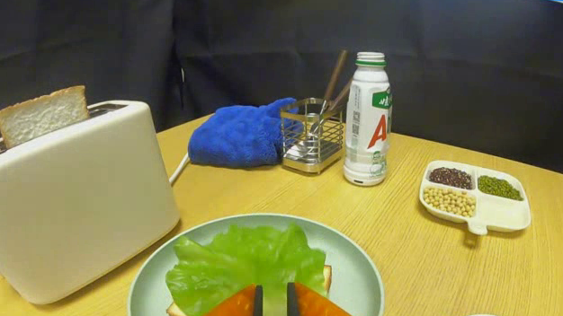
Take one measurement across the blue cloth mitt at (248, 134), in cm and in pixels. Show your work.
Actual size ≈ 15.4 cm
Edges: (189, 140), (281, 131)
Size in the image = √((281 − 189)² + (140 − 131)²) = 92 px
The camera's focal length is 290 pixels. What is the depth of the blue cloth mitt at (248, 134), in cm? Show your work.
Distance = focal length × actual size / size in the image = 290 × 15.4 / 92 = 48.5 cm
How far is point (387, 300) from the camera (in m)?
0.215
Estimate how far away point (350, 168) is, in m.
0.406
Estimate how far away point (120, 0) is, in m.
0.726
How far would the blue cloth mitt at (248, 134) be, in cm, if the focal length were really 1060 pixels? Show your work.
Distance = focal length × actual size / size in the image = 1060 × 15.4 / 92 = 177.4 cm
